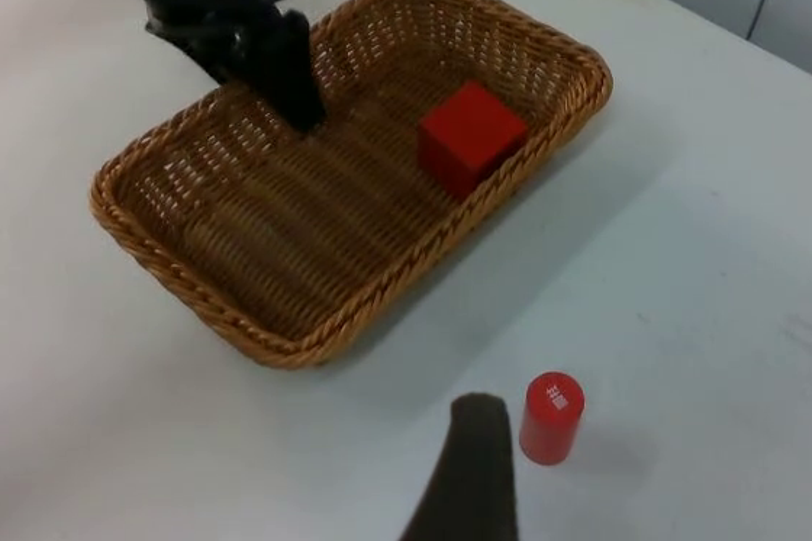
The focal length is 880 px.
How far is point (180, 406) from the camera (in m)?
0.51
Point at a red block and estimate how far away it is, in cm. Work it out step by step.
Position in the image: (470, 135)
Opposite edges: (431, 173), (500, 103)
Apparent size = sqrt((500 - 431)^2 + (173 - 103)^2) = 98 px
Physical size ≈ 6.4 cm
Distance from the camera = focal length * physical size / apparent size = 880 * 6.4 / 98 = 57.5 cm
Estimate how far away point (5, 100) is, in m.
0.65
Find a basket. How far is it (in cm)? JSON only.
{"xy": [286, 235], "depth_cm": 56.5}
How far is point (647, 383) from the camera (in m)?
0.51
